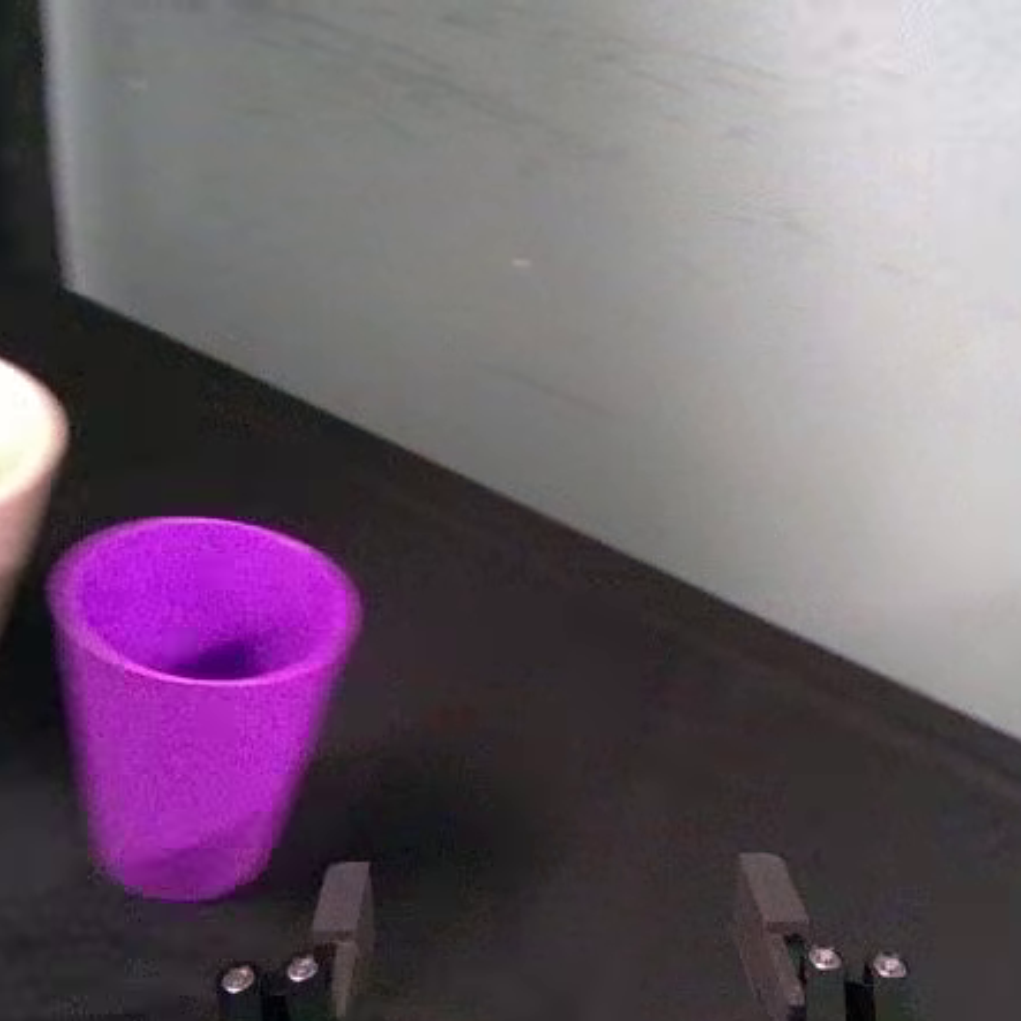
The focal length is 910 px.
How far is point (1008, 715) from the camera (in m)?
0.70
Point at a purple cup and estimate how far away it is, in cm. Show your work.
Pixel: (203, 628)
Edge pixels: (191, 519), (246, 882)
Span in pixels = sqrt((246 - 191)^2 + (882 - 519)^2) = 367 px
Physical span ≈ 10.1 cm
Depth = focal length * physical span / span in pixels = 910 * 10.1 / 367 = 25.0 cm
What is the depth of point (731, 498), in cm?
73.2
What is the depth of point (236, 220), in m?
0.84
